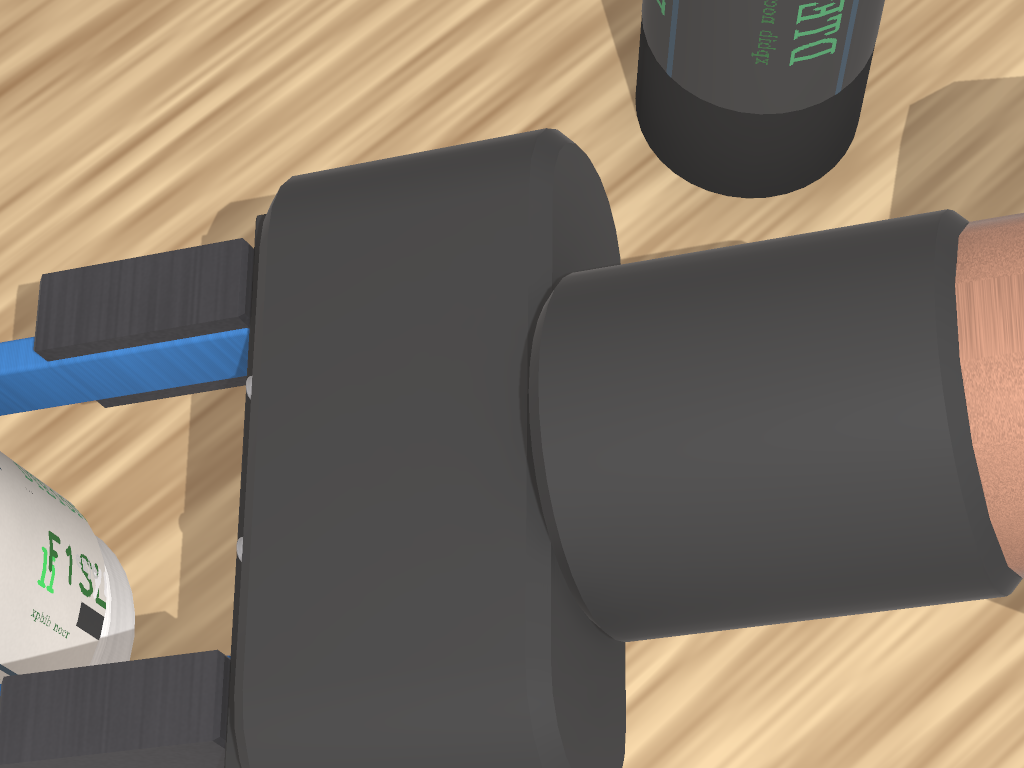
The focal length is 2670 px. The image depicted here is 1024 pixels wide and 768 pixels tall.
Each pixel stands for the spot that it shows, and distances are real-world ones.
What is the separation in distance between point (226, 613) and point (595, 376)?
19.7cm

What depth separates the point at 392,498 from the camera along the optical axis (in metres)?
0.494

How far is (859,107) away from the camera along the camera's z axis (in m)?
0.693

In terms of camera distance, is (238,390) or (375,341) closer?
(375,341)

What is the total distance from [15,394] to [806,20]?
0.206 m

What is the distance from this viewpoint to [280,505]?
502 mm

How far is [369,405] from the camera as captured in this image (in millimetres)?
504

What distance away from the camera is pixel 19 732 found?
514 mm

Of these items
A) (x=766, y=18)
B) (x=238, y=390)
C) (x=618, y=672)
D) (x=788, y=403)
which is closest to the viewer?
(x=788, y=403)

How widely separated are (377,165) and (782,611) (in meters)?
0.125

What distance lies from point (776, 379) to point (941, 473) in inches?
1.29

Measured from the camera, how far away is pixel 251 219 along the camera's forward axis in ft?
2.284

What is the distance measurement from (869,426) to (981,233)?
4.3 centimetres

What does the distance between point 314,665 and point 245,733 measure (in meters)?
0.018

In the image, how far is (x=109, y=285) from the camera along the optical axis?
551 millimetres

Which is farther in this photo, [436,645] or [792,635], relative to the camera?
[792,635]

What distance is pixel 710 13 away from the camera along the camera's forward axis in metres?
0.634

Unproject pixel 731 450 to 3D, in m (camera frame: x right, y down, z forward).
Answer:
(0.038, 0.012, 0.464)

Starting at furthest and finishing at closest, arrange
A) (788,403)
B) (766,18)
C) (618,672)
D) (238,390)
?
(238,390) > (766,18) > (618,672) > (788,403)

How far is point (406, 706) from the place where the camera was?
47.6 cm

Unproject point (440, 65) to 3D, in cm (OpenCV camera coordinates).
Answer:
(-1.9, -8.6, 71.9)

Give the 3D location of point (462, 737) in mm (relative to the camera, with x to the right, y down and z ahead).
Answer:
(-9, 63, 473)

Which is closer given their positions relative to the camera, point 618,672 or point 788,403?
point 788,403
